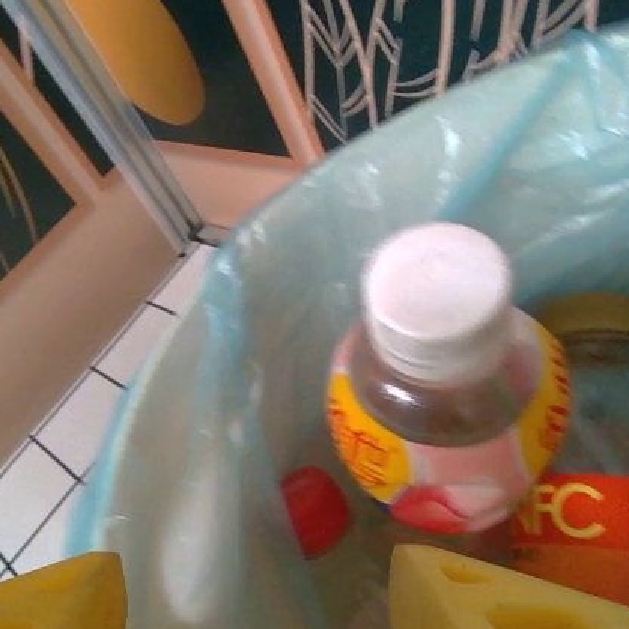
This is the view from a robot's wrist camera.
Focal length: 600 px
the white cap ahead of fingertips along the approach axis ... 5 cm.
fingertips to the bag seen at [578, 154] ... 18 cm.
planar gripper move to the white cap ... Right 4 cm / up 3 cm.
